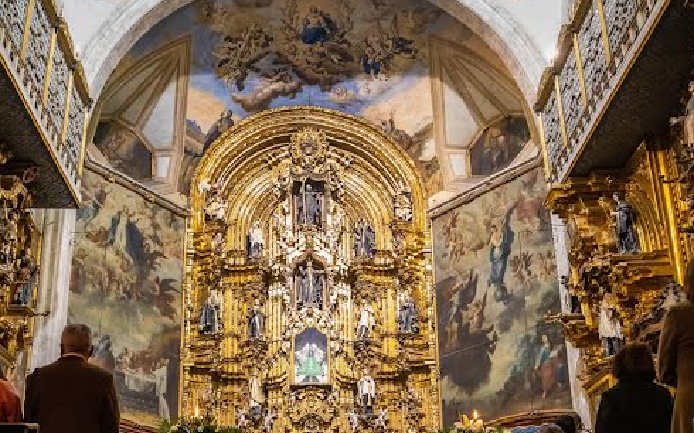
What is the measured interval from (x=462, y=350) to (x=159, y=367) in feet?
24.5

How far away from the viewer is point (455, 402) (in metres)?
19.9

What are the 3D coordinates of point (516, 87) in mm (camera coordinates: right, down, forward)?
(3970, -3023, 19787)

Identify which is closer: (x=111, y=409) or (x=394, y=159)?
(x=111, y=409)

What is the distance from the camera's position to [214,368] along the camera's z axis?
2070 centimetres

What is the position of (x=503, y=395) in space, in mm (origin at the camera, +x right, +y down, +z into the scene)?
(3567, 4099, 18637)

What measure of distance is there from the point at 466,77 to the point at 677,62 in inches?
396

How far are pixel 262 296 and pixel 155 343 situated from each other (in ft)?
11.5

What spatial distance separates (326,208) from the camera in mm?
23326

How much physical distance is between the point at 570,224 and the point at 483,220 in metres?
6.11

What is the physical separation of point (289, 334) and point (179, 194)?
4.83 meters

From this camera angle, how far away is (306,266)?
2239 centimetres

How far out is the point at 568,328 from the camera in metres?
14.3

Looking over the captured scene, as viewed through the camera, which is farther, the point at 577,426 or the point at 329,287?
the point at 329,287

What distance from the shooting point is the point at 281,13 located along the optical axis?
21.1 m

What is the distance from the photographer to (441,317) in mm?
21449

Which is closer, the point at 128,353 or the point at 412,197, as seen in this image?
the point at 128,353

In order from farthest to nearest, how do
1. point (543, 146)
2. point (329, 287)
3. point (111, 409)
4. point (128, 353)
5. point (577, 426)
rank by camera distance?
point (329, 287)
point (128, 353)
point (543, 146)
point (577, 426)
point (111, 409)

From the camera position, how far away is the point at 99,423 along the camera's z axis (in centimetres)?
452

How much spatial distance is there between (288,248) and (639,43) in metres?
13.3

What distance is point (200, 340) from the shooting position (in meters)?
21.0

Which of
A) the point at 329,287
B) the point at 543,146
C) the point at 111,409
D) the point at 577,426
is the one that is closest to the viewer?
the point at 111,409

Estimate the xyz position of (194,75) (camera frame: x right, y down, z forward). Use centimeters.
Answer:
(-393, -361, 2134)
